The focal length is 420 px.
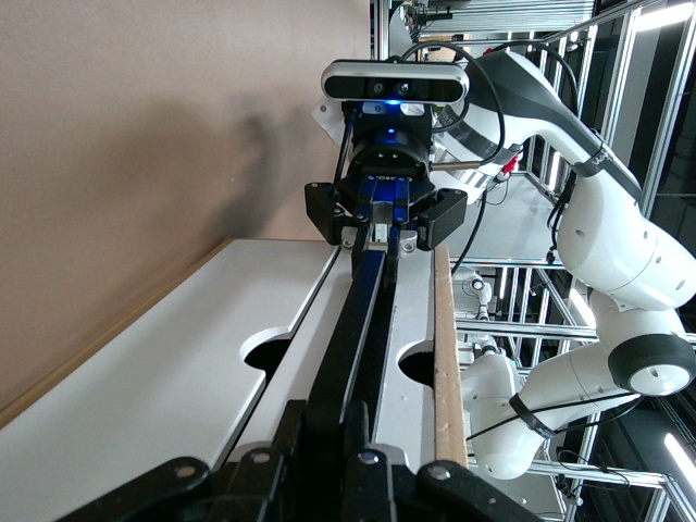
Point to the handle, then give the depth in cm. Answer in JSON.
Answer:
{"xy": [363, 314], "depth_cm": 20.0}

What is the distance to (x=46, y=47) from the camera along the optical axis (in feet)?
0.675

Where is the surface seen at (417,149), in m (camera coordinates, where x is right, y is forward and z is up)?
(0.054, 0.346, 0.095)

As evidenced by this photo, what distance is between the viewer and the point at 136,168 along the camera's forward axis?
0.274 m

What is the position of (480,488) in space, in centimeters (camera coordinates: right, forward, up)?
(3.2, 10.3, -5.5)

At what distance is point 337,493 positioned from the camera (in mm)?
138

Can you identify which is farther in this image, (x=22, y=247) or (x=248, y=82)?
(x=248, y=82)

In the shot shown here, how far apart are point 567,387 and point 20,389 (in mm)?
738

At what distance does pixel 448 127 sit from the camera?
0.419 meters

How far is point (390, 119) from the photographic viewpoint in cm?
34.6

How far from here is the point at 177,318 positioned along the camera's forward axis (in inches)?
10.59

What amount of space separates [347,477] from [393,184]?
264 mm

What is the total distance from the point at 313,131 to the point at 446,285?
1.587 feet

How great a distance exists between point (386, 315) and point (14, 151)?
0.661ft

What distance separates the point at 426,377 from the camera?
21.7 cm

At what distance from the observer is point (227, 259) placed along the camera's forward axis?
0.353 m

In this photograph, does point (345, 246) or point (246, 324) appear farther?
point (345, 246)

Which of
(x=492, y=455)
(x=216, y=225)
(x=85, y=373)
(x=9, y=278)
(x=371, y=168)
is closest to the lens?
(x=9, y=278)
